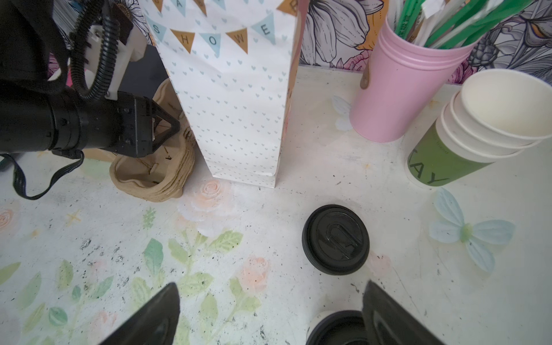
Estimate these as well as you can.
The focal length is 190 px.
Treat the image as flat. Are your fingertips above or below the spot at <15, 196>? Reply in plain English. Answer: The fingertips appear below the spot at <15, 196> in the image.
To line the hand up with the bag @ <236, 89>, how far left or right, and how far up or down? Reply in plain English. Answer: To center the bag @ <236, 89> on the tool axis, the gripper moves 1.1 inches left and 3.1 inches up.
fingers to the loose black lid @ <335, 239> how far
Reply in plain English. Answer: The distance from the fingertips to the loose black lid @ <335, 239> is 7.3 inches.
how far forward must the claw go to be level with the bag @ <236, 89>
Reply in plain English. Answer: To be level with the bag @ <236, 89>, the gripper must still advance 4.8 inches.
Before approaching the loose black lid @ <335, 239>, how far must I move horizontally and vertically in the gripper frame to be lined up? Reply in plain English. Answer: Aligning the claw with the loose black lid @ <335, 239> in the gripper's own frame takes 3.5 inches right and 3.6 inches down.
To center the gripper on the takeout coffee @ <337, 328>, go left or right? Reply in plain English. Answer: Relative to the gripper, the takeout coffee @ <337, 328> is on the right.
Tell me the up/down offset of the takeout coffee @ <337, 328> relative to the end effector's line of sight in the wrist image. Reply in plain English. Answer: To bring the jaws onto the takeout coffee @ <337, 328> vertically in the wrist view, the gripper should travel 3.3 inches down.
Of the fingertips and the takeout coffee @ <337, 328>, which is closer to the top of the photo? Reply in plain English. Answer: The fingertips are closer to the top edge than the takeout coffee @ <337, 328>.
